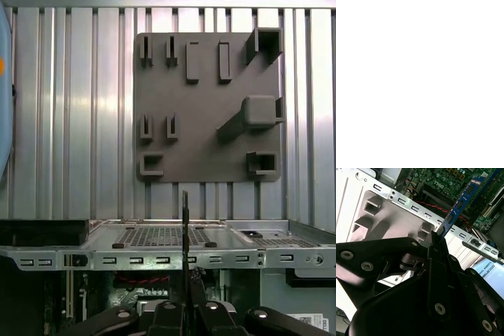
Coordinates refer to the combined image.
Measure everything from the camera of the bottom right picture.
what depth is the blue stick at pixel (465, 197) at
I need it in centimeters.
13.7cm
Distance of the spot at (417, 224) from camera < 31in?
yes
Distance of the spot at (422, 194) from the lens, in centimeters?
21.1cm
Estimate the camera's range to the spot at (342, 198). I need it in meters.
0.372m
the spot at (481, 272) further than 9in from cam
yes
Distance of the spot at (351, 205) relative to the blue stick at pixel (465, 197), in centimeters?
34.4cm
